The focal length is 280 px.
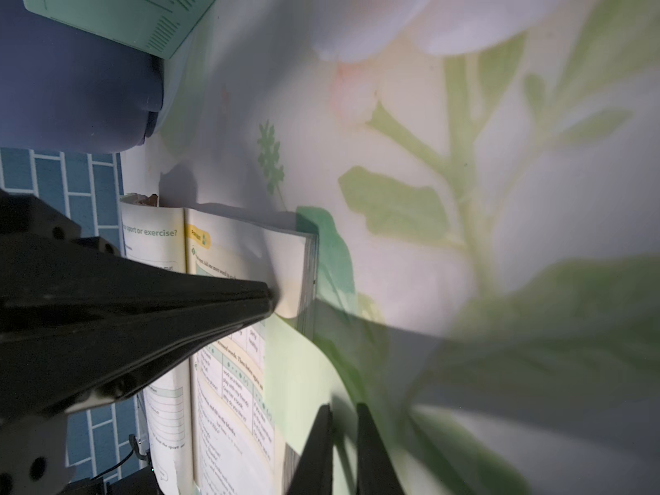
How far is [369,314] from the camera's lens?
0.098m

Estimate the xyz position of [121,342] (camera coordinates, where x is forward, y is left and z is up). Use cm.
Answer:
(8.6, 6.4, -2.8)

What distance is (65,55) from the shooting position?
0.227m

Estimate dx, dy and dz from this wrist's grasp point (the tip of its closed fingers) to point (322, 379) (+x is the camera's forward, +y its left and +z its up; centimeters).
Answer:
(2.2, 0.5, 0.1)

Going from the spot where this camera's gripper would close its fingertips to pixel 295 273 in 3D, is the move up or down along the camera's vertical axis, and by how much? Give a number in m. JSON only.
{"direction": "up", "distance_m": 0.042}

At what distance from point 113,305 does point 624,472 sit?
13.2 cm

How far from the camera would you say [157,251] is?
21.3 cm

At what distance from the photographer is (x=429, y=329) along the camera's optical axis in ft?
0.268

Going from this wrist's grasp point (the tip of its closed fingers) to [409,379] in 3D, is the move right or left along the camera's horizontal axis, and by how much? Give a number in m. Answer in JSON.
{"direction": "right", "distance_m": 0.024}

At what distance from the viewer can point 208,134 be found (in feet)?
0.658

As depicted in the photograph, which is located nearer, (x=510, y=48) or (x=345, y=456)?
(x=510, y=48)

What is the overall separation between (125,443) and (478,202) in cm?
85.8

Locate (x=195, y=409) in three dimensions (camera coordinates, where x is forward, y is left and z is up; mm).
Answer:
(243, 118, -133)

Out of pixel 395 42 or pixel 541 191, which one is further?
pixel 395 42

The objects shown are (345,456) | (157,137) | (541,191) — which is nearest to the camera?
(541,191)

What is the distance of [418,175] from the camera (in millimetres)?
82

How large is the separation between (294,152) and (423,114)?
62 millimetres

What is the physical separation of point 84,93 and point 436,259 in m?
0.322

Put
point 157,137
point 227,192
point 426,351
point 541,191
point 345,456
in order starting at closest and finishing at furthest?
point 541,191
point 426,351
point 345,456
point 227,192
point 157,137

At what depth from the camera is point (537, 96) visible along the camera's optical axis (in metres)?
0.060

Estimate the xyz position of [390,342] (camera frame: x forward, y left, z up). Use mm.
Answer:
(93, -20, -30)

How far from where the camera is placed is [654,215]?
0.049 metres

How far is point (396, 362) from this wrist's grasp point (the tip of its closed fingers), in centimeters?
2.7

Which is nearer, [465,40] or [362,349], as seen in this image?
[465,40]

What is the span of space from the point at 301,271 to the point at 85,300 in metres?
0.070

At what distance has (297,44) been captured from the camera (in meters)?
0.120

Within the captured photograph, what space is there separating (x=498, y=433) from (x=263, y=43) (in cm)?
17.1
